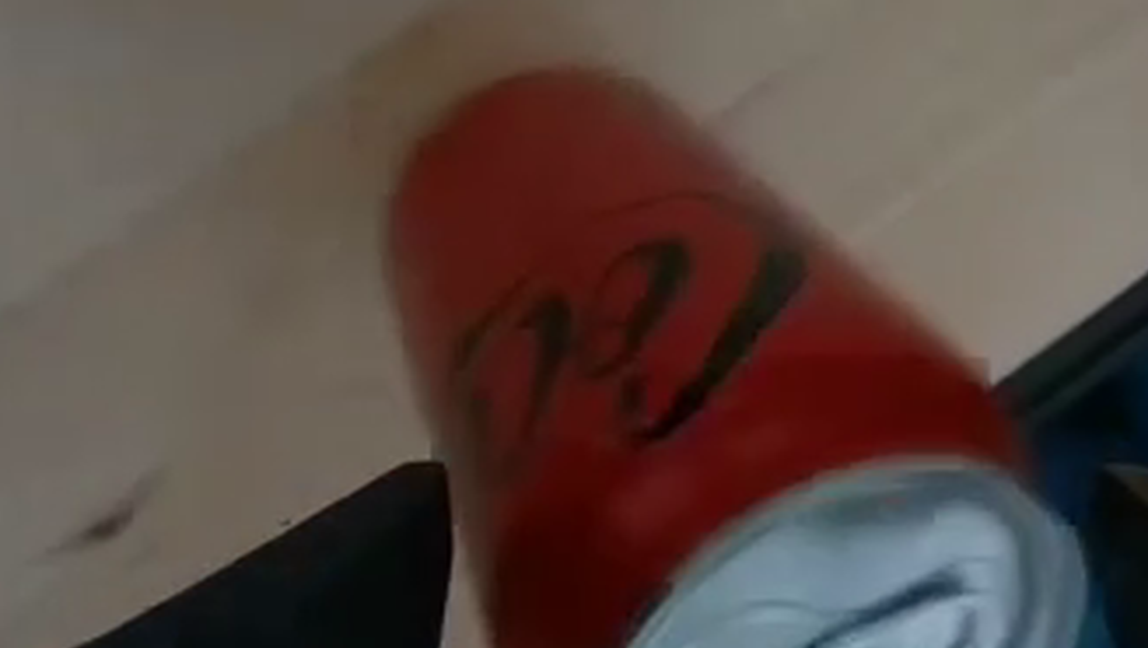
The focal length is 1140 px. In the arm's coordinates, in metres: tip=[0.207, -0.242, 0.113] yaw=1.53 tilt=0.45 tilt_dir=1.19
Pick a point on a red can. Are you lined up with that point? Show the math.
Red can: pixel (684, 457)
Going straight down, the gripper lands at: (738, 456)
Gap right in the picture ≈ -0.004 m
Gap up in the picture ≈ -0.001 m
Picture right, in the arm's axes = (cos(yaw), sin(yaw)) = (cos(1.53), sin(1.53)) = (0.041, 0.999)
Picture up, in the arm's axes = (-sin(yaw), cos(yaw)) = (-0.999, 0.041)
Move = gap right × picture right + gap up × picture up = -0.004 × (0.041, 0.999) + (-0.001) × (-0.999, 0.041) = (0.001, -0.004) m
New position = tip + move = (0.207, -0.242) + (0.001, -0.004) = (0.208, -0.246) m
Distance to move = √(0.001² + (-0.004)²) = 0.004 m
Lined up (within 0.02 m)? 0.004 < 0.02, so yes
